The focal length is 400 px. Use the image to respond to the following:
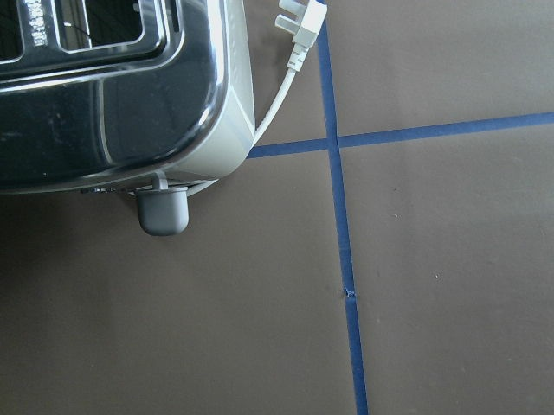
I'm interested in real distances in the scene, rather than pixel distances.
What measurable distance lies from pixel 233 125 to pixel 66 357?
28.3 centimetres

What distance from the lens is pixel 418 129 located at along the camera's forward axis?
1.145 feet

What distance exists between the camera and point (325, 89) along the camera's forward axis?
0.349 meters

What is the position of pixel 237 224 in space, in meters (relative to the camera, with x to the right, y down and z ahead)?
(-0.035, 0.013, 0.355)

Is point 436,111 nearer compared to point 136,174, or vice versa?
point 136,174

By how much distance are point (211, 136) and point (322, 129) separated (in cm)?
18.4

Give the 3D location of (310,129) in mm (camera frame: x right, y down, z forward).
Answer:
(29, -70, 351)

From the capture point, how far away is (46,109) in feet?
0.552

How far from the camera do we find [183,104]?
170 mm

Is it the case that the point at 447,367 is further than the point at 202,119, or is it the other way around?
the point at 447,367

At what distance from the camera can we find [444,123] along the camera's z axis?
348mm

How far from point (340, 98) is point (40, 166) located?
0.819ft

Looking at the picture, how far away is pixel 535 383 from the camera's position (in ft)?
1.168

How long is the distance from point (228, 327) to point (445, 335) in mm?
193

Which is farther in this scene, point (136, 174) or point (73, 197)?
point (73, 197)

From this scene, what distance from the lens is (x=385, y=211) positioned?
353 millimetres

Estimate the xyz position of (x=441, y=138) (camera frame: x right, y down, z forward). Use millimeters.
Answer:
(142, -62, 349)

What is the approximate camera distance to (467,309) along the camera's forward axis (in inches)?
13.97

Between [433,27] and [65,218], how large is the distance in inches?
14.25

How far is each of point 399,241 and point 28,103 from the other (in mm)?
290

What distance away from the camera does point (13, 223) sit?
0.359 meters
